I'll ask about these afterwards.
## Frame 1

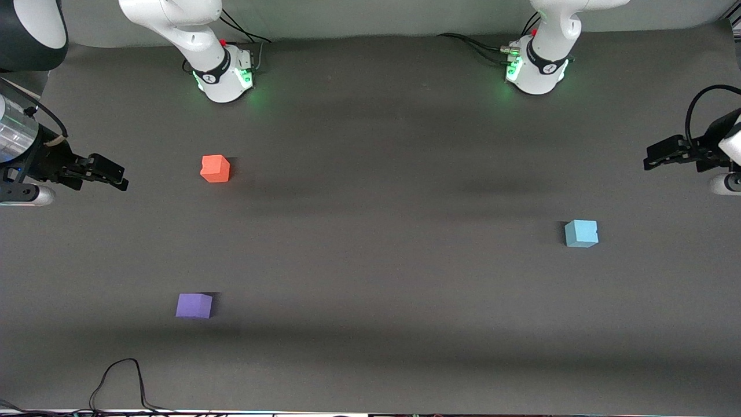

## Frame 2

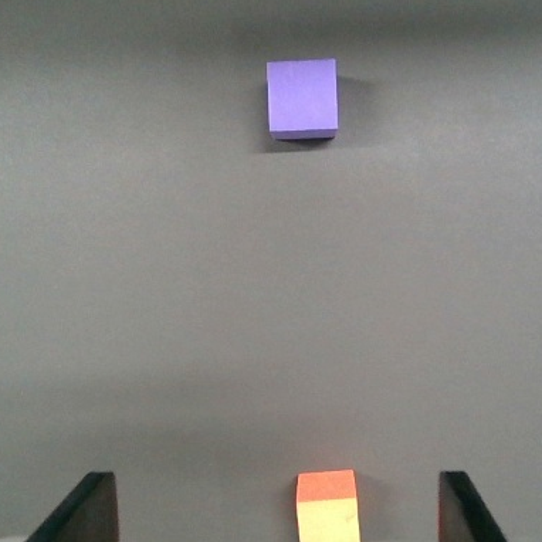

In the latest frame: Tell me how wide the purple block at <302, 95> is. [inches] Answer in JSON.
{"value_in": 2.5}
